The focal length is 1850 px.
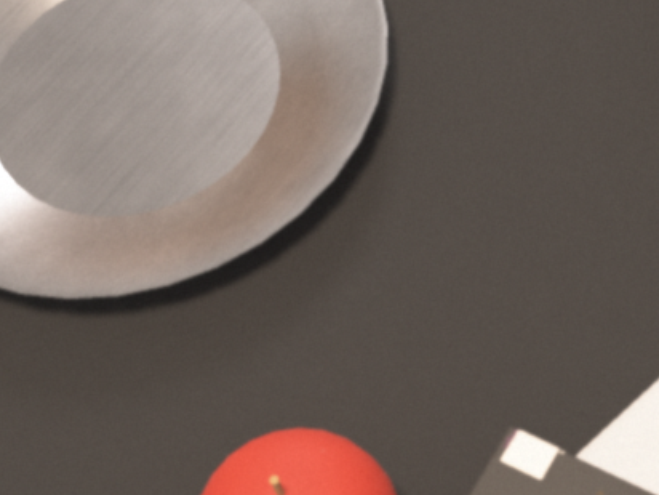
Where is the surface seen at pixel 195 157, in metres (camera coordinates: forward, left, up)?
(0.654, 0.047, 0.032)

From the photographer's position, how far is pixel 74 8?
0.700 meters

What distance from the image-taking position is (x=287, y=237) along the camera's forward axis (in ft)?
2.084

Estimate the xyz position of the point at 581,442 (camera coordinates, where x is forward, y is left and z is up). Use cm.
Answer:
(57.7, -7.9, -6.1)

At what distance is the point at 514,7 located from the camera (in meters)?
0.671

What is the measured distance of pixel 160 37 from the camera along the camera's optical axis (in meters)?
0.686

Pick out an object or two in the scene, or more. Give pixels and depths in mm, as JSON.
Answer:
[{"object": "plate", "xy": [123, 80], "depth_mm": 678}]

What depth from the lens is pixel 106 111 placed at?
0.672 meters

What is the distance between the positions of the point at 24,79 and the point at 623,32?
22.0cm

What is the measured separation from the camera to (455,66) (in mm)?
661

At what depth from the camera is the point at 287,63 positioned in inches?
26.30

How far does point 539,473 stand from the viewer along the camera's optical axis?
1.643ft

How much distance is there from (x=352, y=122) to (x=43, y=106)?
12.1 centimetres
